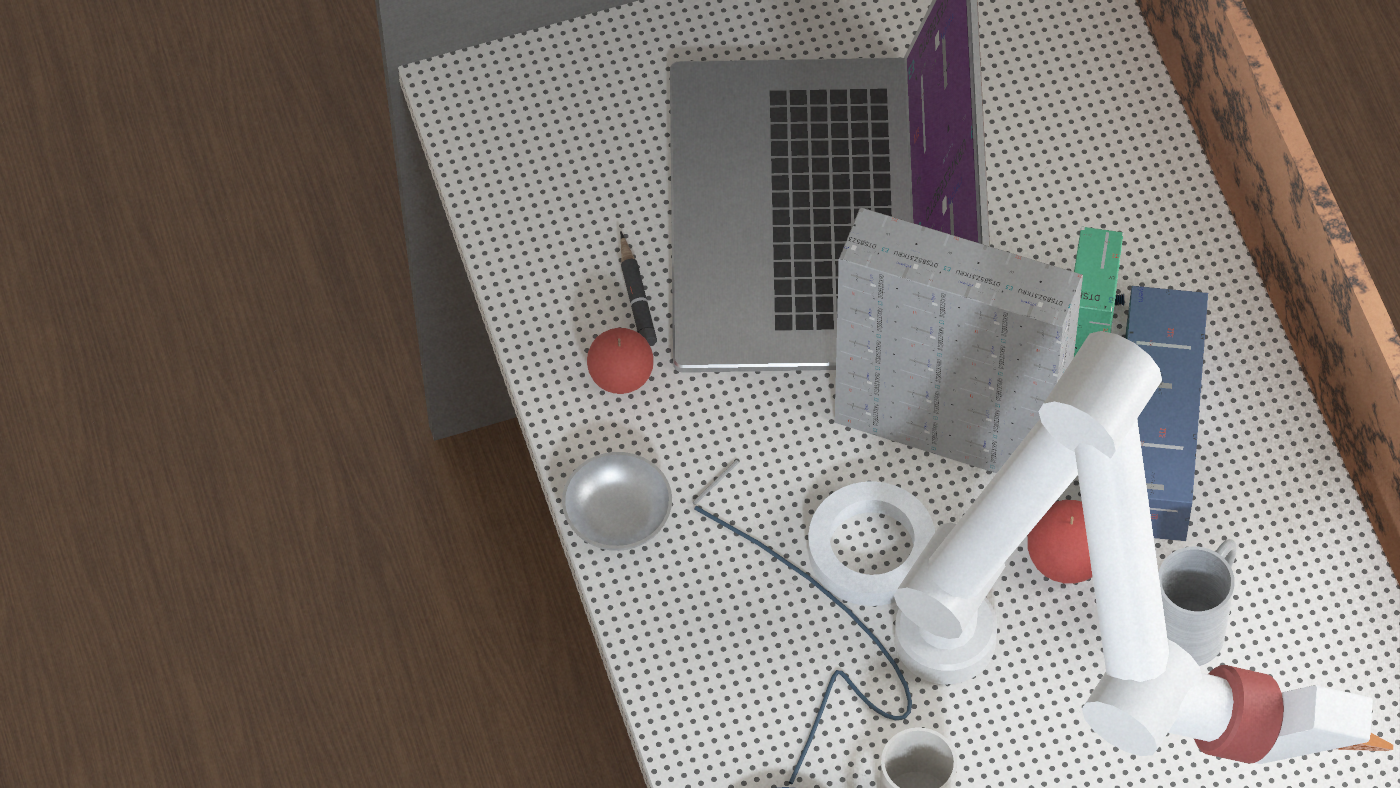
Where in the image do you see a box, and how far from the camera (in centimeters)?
(948, 339), 409.4 centimeters

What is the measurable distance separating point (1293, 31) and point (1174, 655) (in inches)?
69.59

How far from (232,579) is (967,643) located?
116.1 centimetres

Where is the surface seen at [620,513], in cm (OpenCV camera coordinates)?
(-7.2, 10.8, 424.6)

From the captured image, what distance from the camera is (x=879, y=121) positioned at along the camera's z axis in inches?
174.86

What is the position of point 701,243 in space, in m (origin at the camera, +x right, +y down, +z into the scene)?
(0.001, -0.140, 4.377)

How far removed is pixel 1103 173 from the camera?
14.514 feet

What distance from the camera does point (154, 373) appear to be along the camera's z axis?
516.8cm

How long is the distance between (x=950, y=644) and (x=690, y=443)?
0.326 m

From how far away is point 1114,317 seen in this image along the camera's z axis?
4.346m

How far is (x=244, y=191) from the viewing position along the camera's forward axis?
17.334 feet

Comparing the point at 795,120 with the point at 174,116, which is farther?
the point at 174,116

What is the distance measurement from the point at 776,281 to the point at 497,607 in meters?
0.796

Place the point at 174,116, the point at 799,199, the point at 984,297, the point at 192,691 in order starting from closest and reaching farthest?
1. the point at 984,297
2. the point at 799,199
3. the point at 192,691
4. the point at 174,116

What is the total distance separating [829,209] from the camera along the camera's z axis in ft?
14.411

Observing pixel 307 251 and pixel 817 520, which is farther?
pixel 307 251

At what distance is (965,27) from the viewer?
426.9 centimetres

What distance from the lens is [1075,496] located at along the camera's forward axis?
425.3 centimetres
